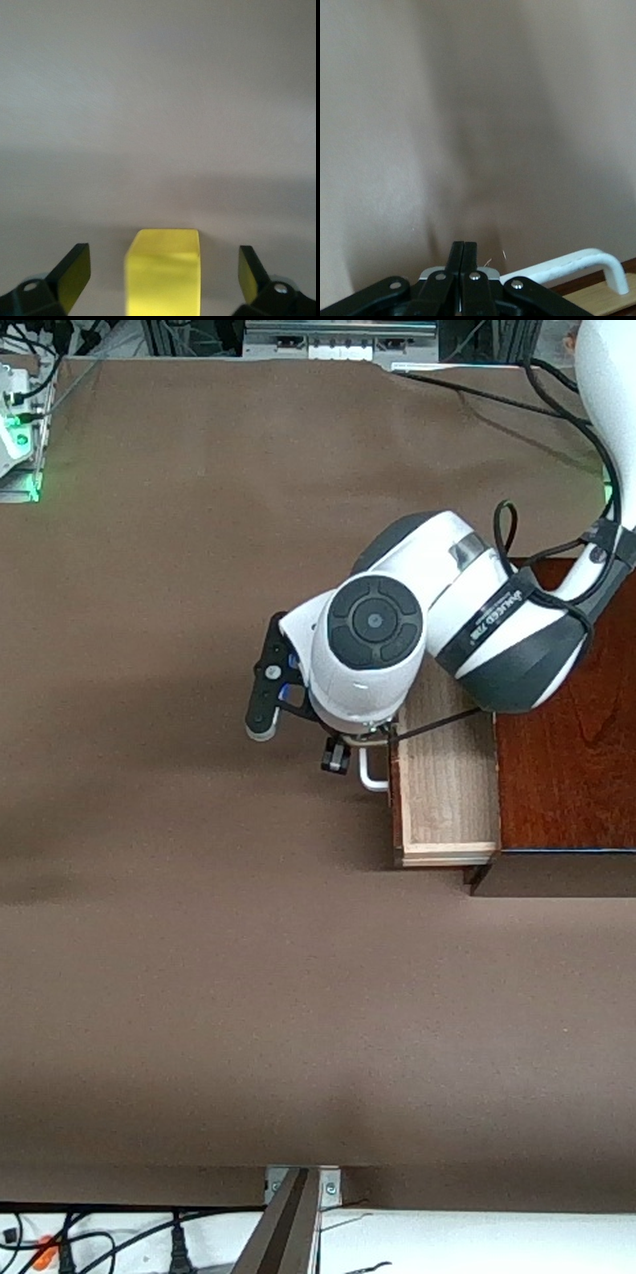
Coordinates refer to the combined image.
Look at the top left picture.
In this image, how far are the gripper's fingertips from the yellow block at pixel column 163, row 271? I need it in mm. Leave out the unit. 13
